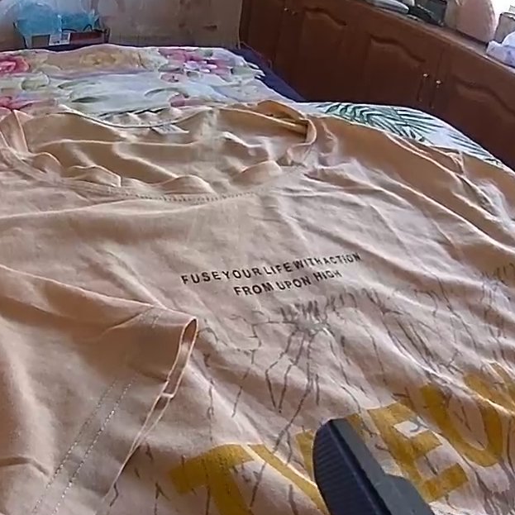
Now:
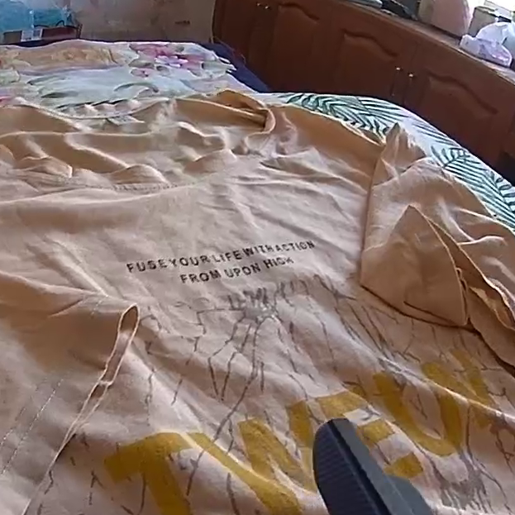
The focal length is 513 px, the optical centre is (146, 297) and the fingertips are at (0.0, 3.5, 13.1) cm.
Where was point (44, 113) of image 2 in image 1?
[88, 121]
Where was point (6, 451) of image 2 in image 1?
[71, 464]
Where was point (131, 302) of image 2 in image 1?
[189, 315]
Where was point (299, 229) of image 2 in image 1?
[345, 242]
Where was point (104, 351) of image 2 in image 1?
[165, 364]
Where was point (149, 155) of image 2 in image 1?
[195, 166]
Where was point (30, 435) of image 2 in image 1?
[95, 448]
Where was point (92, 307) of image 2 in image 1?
[152, 321]
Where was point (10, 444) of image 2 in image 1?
[75, 457]
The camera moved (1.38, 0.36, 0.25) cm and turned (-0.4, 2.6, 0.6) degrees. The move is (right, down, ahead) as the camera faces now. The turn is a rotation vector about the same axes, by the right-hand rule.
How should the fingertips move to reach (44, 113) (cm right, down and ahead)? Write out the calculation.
Match in image 1: (88, 121)
Lens distortion: too large to triangulate
Estimated depth ~ 32.8 cm
Right of the camera ~ -6.9 cm
Down from the camera ~ -12.5 cm
From the fingertips = (right, down, depth) - fingertips = (-6.9, -12.5, 32.8) - (0.0, 3.5, 13.1) = (-6.9, -16.0, 19.7) cm
Between the fingers? no
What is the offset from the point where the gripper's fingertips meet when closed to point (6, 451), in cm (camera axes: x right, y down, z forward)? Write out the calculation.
Match in image 1: (71, 464)
Lens distortion: too large to triangulate
Estimated depth ~ 15.5 cm
Right of the camera ~ -4.5 cm
Down from the camera ~ 5.0 cm
From the fingertips = (right, down, depth) - fingertips = (-4.5, 5.0, 15.5) - (0.0, 3.5, 13.1) = (-4.5, 1.5, 2.4) cm
Between the fingers? no
